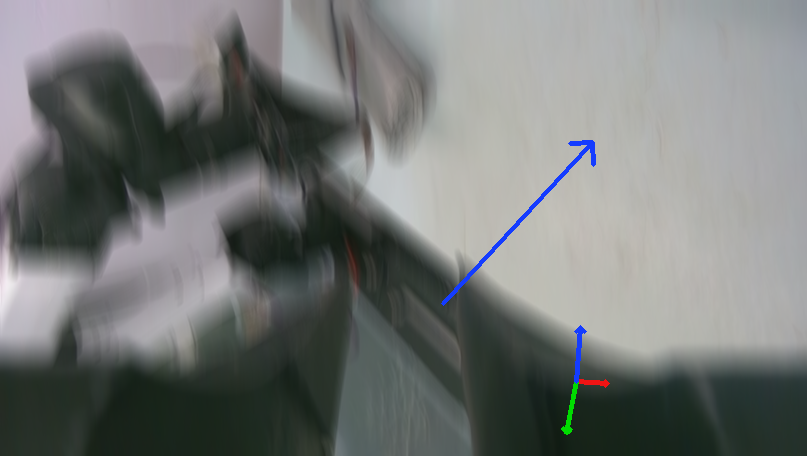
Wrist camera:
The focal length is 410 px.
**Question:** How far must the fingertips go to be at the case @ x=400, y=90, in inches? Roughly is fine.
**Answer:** 10

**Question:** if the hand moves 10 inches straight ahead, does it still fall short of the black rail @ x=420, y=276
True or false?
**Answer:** False.

